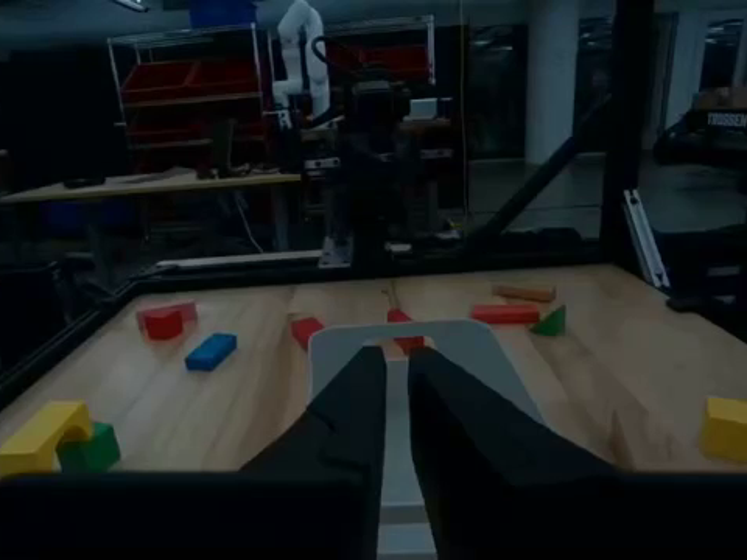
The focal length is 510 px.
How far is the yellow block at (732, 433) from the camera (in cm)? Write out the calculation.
Real size ≈ 4.1 cm
Edge pixels: (729, 458), (737, 399)
Apparent size = √((737 - 729)² + (458 - 399)²) = 60 px
Depth = focal length × real size / apparent size = 510 × 4.1 / 60 = 34.9 cm
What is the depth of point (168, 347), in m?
0.59
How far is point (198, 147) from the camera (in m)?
3.73
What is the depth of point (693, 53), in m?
3.71
